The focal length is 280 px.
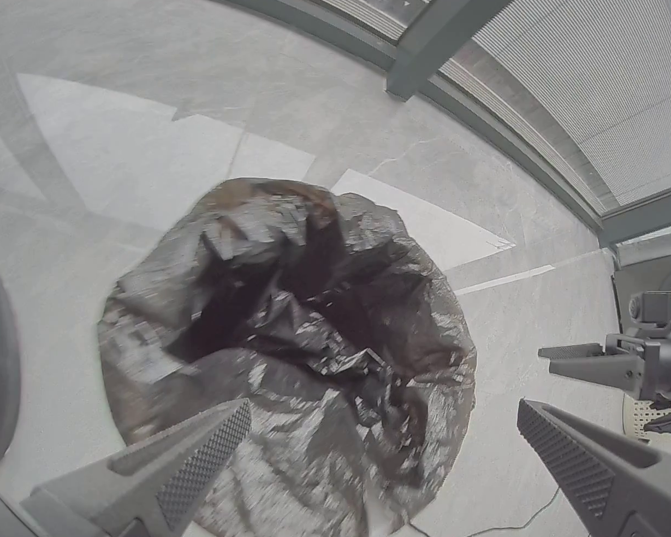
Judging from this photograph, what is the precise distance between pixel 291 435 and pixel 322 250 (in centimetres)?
13.7

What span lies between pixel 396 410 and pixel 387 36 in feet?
2.891

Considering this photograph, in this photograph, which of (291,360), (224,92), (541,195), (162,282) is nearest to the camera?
(162,282)

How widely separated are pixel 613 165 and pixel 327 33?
1.274m

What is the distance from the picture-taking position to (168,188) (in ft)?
1.222

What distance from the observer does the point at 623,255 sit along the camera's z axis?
1233 mm

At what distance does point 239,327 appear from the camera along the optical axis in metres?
0.202

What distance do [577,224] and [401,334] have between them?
54.46 inches

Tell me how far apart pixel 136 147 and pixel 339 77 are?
44.5 centimetres

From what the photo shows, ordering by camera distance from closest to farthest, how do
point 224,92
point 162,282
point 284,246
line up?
point 162,282
point 284,246
point 224,92

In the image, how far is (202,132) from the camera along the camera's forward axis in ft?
1.347

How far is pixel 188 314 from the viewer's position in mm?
140

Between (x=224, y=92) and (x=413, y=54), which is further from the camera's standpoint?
(x=413, y=54)

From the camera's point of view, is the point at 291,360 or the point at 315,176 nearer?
the point at 291,360

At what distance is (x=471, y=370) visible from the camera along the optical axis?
19.9cm

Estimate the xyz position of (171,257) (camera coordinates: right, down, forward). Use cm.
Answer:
(-8.3, -0.6, 13.5)

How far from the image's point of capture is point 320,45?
1.883 ft

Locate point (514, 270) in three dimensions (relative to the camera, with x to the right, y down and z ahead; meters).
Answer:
(0.484, 0.007, 0.674)

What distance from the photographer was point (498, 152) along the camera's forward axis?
81.3cm

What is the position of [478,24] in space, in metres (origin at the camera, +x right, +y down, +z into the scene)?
(0.275, -0.510, 0.418)

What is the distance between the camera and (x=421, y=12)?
55.2 cm

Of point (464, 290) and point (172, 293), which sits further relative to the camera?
point (464, 290)

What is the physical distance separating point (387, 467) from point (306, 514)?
0.219 ft
